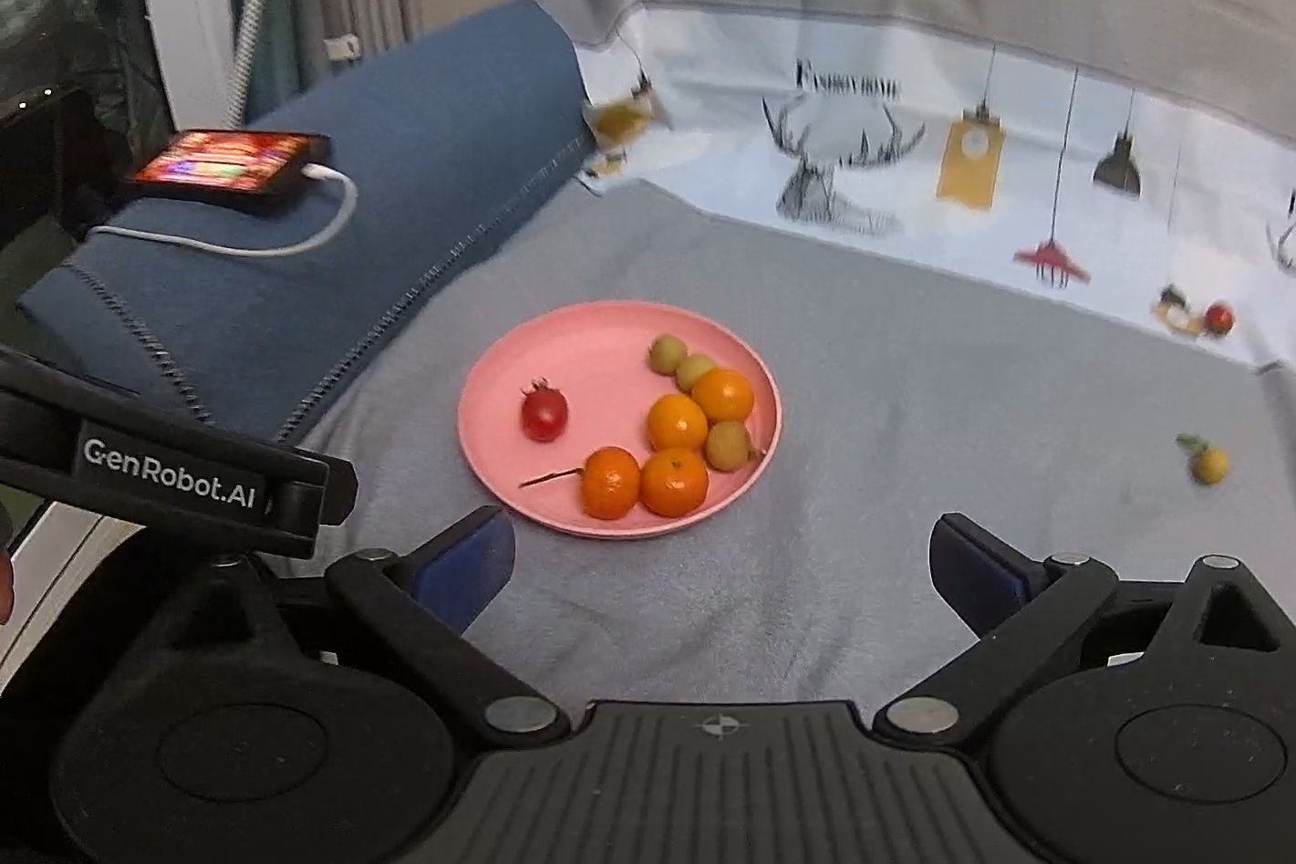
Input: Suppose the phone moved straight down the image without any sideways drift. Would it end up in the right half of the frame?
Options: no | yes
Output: no
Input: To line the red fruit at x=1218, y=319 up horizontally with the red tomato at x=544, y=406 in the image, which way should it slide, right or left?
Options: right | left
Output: left
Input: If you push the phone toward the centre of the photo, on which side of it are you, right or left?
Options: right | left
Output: left
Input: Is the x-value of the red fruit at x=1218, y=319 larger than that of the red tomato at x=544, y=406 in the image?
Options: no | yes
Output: yes
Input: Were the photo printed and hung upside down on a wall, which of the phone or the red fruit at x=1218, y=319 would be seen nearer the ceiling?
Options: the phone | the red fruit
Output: the red fruit
